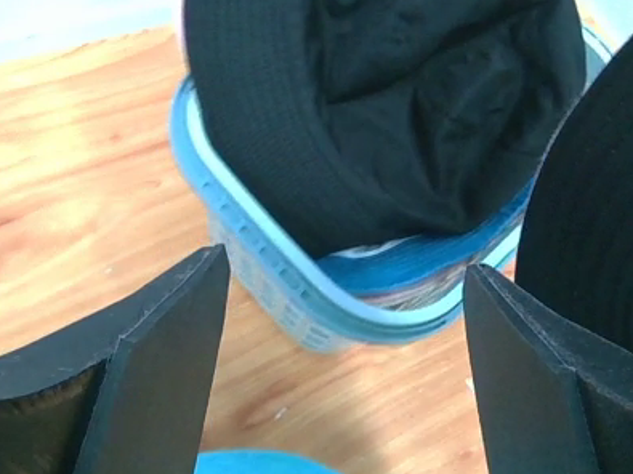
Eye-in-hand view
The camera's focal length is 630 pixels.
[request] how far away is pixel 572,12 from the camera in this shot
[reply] about 12.8 in
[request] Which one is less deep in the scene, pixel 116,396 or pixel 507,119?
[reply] pixel 116,396
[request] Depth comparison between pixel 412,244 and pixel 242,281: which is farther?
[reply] pixel 242,281
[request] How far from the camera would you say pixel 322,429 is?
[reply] about 18.1 in
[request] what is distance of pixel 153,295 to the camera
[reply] about 4.5 in
